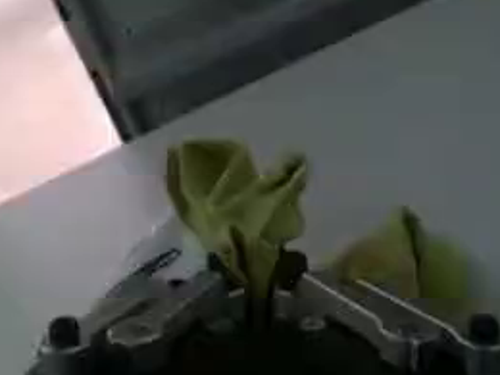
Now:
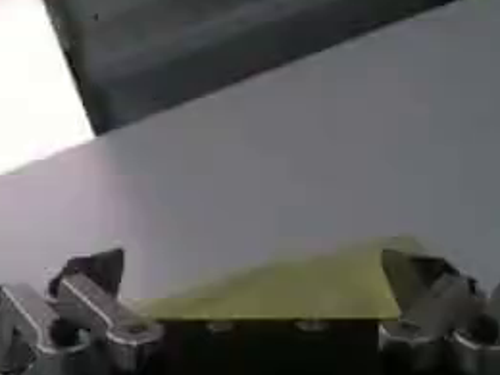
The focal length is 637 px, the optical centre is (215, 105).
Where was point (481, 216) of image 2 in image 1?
[439, 221]
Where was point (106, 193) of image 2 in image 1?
[99, 213]
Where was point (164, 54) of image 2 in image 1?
[190, 62]
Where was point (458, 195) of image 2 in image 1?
[421, 199]
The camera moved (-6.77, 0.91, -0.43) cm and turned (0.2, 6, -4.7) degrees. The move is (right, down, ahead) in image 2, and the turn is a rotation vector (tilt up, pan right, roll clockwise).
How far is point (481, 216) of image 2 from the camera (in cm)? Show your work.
Same point in image 1: (439, 221)
Lens distortion: small
Corrected for the turn = (439, 221) rotated by (-0.2, -6, 4.7) degrees = (357, 235)
Parallax in x = 357 − 481 = -124 px
Pixels from centre = 357 − 215 = 142 px
Depth = (focal length × move right − pixels from centre × move ahead) ÷ parallax = (637 × (-6.77) − 142 × (-0.43)) ÷ (-124) = (-4312.49 − (-61.06)) ÷ (-124) = -4251.43 ÷ (-124) = 34.3 cm
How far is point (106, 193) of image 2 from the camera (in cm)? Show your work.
Same point in image 1: (99, 213)
Lens distortion: small
Corrected for the turn = (99, 213) rotated by (-0.2, -6, 4.7) degrees = (20, 205)
Parallax in x = 20 − 106 = -86 px
Pixels from centre = 20 − 215 = -195 px
Depth = (focal length × move right − pixels from centre × move ahead) ÷ parallax = (637 × (-6.77) − (-195) × (-0.43)) ÷ (-86) = (-4312.49 − 83.85) ÷ (-86) = -4396.34 ÷ (-86) = 51.1 cm
